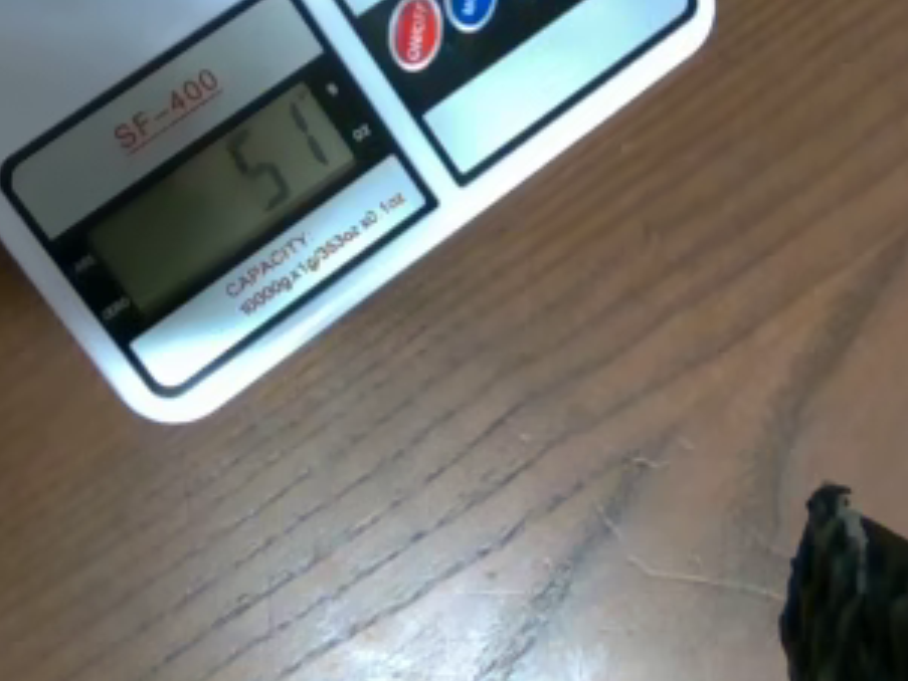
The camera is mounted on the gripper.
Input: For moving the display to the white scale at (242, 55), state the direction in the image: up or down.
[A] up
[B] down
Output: A
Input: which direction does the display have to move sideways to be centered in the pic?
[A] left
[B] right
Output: B
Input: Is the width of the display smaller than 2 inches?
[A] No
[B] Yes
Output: B
